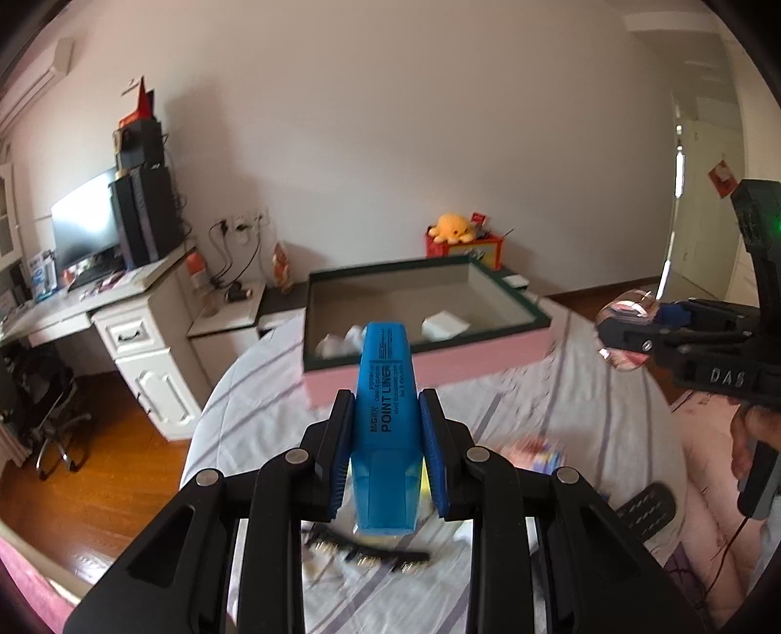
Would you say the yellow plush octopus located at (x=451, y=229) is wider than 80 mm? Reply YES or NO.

YES

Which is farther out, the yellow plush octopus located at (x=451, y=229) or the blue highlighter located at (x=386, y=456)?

The more distant is the yellow plush octopus.

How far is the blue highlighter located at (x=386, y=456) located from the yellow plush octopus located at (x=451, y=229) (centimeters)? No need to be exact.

Close to 127 cm.

